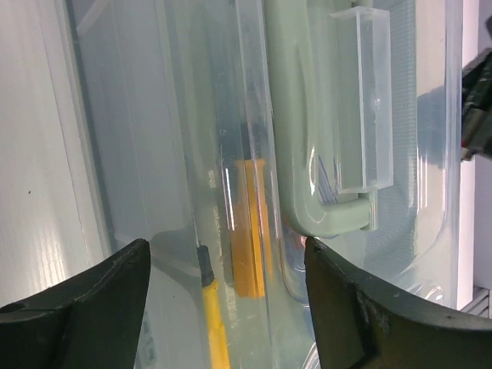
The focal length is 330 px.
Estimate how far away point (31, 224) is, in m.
0.265
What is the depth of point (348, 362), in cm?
9.3
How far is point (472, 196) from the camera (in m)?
0.700
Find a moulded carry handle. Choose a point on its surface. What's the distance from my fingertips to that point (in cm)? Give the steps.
Where the fingertips would meet: at (226, 247), depth ≈ 14.9 cm
Moulded carry handle: at (296, 101), depth ≈ 14.7 cm
Ahead = object depth − fingertip depth = 14.7 − 14.9 = -0.2 cm
Right of the fingertips ≈ 3.1 cm
Down from the fingertips ≈ -6.5 cm
Distance = √(ahead² + right² + down²) = √((-0.2)² + 3.1² + (-6.5)²) = 7.2 cm
